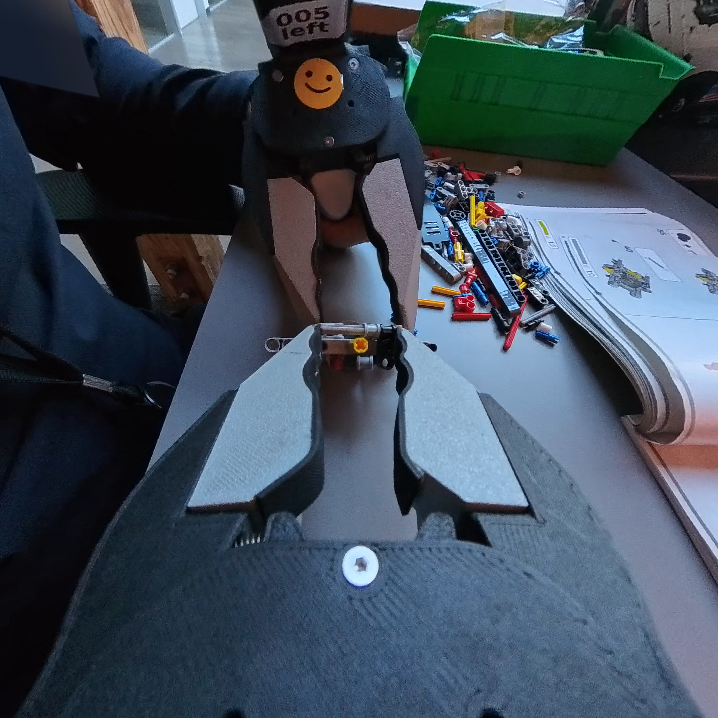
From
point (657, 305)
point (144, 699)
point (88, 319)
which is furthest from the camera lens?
point (657, 305)

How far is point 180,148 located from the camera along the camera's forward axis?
270mm

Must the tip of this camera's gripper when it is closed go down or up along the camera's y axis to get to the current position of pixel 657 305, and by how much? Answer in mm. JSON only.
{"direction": "up", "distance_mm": 27}

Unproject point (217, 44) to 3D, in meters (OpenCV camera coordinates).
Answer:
(-1.385, -3.087, 2.955)

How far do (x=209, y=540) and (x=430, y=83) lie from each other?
468 millimetres

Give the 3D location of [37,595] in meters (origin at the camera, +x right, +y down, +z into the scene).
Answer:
(-0.154, 0.113, 0.144)

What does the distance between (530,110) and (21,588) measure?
1.913 feet

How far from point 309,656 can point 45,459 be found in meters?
0.183

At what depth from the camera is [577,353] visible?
0.737ft

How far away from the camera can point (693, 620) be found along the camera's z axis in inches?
5.52

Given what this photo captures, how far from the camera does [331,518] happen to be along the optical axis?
15.4cm

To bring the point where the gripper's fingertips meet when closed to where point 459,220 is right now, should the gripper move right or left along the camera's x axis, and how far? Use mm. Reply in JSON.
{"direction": "right", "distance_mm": 98}

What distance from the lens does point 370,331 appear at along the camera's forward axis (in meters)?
0.149

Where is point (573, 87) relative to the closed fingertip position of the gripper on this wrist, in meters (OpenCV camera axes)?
(0.240, -0.290, 0.184)

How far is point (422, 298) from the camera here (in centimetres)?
24.0

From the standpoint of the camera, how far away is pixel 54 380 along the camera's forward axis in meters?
0.153

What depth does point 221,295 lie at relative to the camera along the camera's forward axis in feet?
0.763

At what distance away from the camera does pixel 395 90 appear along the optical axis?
51.6 cm

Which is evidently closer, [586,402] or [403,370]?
[403,370]

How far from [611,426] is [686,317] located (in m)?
0.106

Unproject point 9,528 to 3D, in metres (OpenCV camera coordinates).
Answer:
(-0.155, 0.075, 0.133)

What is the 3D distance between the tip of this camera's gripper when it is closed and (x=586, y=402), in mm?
167

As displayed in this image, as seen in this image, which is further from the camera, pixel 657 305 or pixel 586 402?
pixel 657 305

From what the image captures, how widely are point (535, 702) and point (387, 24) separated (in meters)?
0.757

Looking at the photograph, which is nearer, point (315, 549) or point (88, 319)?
point (315, 549)

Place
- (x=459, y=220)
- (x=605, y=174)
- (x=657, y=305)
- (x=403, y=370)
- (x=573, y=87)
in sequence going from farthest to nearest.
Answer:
1. (x=605, y=174)
2. (x=573, y=87)
3. (x=459, y=220)
4. (x=657, y=305)
5. (x=403, y=370)

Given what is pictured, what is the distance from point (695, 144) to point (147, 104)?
0.610 metres
